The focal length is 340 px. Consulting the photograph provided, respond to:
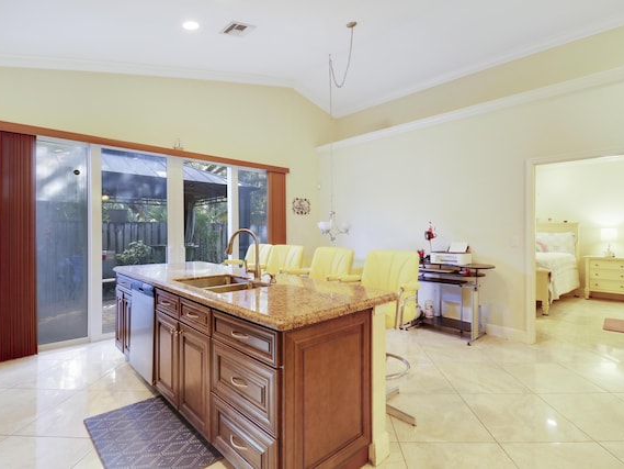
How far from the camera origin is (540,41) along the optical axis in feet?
12.6

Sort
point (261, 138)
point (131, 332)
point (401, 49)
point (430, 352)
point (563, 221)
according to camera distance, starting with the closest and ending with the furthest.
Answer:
point (131, 332), point (430, 352), point (401, 49), point (261, 138), point (563, 221)

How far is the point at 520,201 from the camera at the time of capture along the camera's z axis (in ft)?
12.4

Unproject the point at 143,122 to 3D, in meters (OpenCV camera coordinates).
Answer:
(-2.11, -1.40, 4.26)

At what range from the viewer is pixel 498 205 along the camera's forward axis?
3.98 m

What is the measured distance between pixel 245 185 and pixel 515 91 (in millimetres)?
3952

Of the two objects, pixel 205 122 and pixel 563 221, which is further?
pixel 563 221

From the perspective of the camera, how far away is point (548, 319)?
478 centimetres

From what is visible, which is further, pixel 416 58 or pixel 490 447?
pixel 416 58

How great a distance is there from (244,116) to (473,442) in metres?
4.86

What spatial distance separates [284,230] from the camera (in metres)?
5.63

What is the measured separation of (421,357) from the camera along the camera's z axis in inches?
134

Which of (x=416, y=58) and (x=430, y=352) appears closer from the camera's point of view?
(x=430, y=352)

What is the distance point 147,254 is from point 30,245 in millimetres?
1186

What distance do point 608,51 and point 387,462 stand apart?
4525 mm

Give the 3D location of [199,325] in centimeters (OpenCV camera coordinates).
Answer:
(-65, 52, 194)

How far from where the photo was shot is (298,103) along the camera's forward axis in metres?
5.85

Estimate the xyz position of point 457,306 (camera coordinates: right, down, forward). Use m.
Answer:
(1.94, 0.96, 4.42)

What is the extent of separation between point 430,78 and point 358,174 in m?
1.74

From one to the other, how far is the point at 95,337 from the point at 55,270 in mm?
890

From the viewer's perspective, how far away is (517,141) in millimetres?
3816

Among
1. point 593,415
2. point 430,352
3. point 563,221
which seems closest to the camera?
point 593,415

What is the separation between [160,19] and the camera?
323 centimetres
